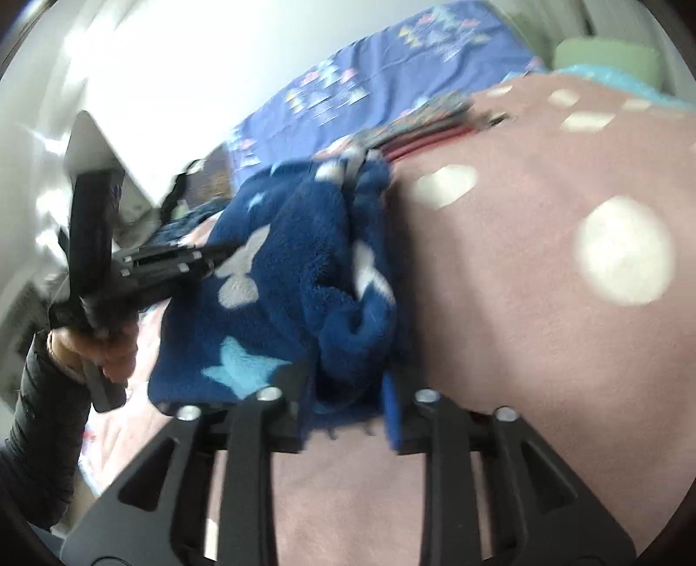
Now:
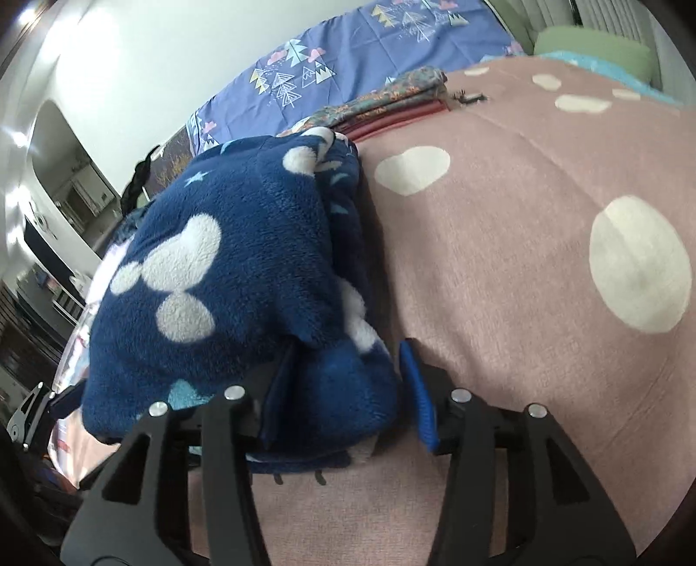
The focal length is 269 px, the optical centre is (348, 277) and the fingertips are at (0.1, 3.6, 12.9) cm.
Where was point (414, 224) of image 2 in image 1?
[444, 230]
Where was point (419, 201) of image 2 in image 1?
[449, 211]
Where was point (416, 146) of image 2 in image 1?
[448, 165]
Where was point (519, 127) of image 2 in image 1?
[536, 144]
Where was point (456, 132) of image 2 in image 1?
[482, 151]
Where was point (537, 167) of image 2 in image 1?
[547, 178]
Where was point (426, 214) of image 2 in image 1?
[454, 222]
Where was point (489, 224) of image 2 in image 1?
[505, 227]
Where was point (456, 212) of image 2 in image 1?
[479, 219]
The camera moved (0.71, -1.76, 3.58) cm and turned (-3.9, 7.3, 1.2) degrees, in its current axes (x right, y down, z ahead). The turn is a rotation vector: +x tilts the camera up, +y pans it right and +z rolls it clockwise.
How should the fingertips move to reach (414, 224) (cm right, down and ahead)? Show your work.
In image 1: (444, 230)
Lens distortion: too large to triangulate
Depth ≈ 16.6 cm
Right of the camera ≈ 4.2 cm
Down from the camera ≈ -3.4 cm
Offset = (right, down, depth) − fingertips = (4.2, -3.4, 16.6) − (0.1, 3.6, 12.9) = (4.1, -7.0, 3.7) cm
Would closing now pinch that exact spot? no
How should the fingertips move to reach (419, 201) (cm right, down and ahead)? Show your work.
In image 1: (449, 211)
Lens distortion: small
Without the rotation = (449, 211) rotated by (3.9, -7.3, -1.2) degrees = (411, 192)
Disparity in y = 192 − 201 = -9 px, too small to triangulate
Depth ≈ 17.8 cm
Right of the camera ≈ 5.0 cm
Down from the camera ≈ -5.3 cm
Offset = (right, down, depth) − fingertips = (5.0, -5.3, 17.8) − (0.1, 3.6, 12.9) = (4.9, -8.9, 4.9) cm
Would closing now pinch that exact spot? no
